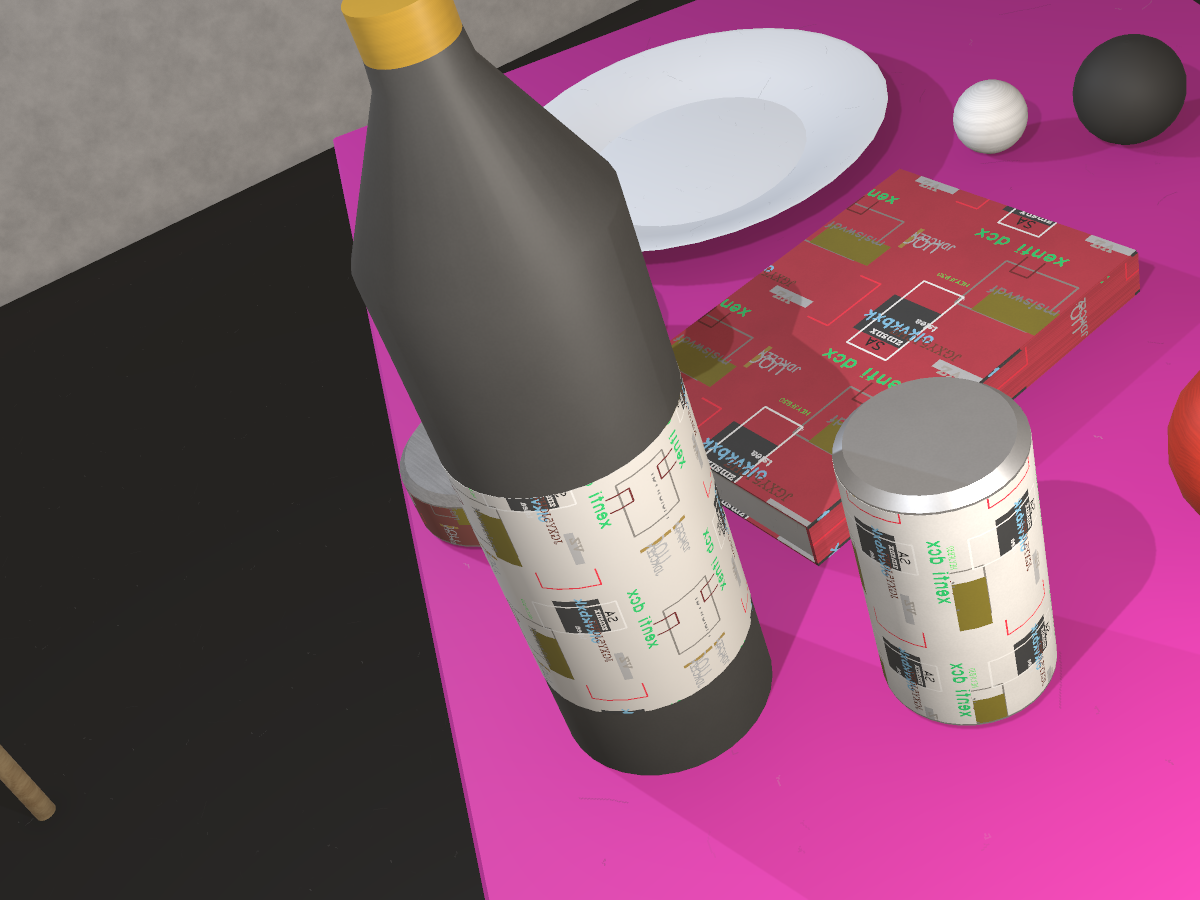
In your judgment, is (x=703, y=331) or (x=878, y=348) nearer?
(x=878, y=348)

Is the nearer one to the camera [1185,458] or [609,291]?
[609,291]

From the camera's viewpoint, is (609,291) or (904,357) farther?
(904,357)

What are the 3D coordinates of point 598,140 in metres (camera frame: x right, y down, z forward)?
(-0.001, -0.198, 0.938)

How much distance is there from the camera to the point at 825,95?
89.2cm

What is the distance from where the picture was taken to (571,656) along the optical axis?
531mm

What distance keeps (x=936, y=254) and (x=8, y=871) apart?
1653 mm

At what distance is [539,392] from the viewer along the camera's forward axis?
1.459 feet

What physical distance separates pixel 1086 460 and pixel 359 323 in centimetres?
213.7

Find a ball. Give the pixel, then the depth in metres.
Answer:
(1129, 89), 0.748 metres

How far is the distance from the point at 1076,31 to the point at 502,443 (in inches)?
23.17

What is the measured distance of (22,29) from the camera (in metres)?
2.823

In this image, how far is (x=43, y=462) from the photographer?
102.70 inches

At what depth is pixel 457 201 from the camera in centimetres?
41.6

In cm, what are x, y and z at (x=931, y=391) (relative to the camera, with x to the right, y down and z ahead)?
(11.5, -2.0, 50.7)

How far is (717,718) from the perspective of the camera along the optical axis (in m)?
0.559

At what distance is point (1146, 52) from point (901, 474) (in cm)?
38.5

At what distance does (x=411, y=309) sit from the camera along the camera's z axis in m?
0.429
